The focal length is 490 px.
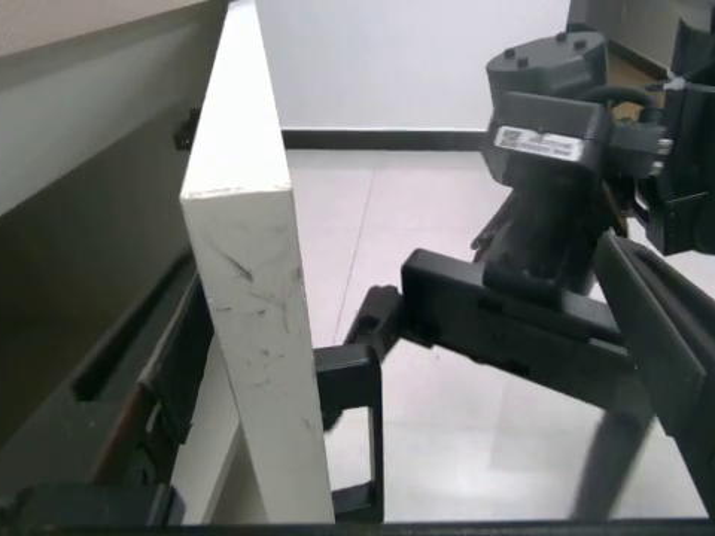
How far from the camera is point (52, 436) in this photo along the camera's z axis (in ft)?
0.24

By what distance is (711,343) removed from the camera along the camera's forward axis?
0.08 metres

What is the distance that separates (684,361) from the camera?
0.08 meters

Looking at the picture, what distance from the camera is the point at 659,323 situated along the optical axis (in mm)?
90
